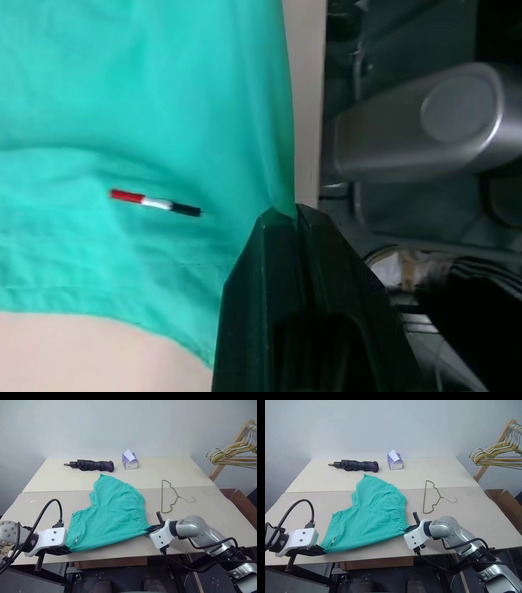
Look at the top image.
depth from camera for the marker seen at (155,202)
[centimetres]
14.2 cm

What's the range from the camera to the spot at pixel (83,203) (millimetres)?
149 mm

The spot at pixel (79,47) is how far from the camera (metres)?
0.148 m

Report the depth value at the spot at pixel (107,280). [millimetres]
149 mm

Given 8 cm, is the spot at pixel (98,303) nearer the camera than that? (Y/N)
N

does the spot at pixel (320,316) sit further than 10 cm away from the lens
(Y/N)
N

